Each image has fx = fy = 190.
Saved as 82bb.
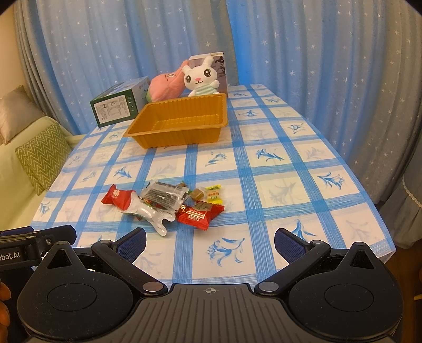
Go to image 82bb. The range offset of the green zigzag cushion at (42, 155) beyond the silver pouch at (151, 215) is 63.9 cm.
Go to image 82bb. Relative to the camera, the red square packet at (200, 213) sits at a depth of 30.1 cm.
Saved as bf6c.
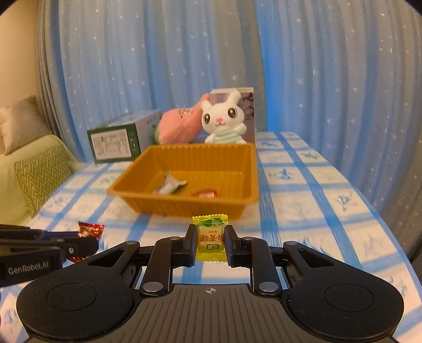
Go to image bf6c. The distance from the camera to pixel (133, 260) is 7.7 cm.
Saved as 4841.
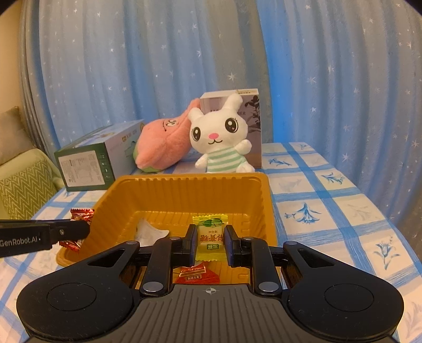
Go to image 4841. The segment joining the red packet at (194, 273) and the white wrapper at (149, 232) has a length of 11.5 cm.
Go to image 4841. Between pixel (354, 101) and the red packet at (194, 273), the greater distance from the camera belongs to pixel (354, 101).
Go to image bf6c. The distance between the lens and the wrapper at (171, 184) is 42.0 cm.
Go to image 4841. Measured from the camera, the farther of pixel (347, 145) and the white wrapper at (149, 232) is pixel (347, 145).
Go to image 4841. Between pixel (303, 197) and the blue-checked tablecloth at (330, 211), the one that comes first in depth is the blue-checked tablecloth at (330, 211).
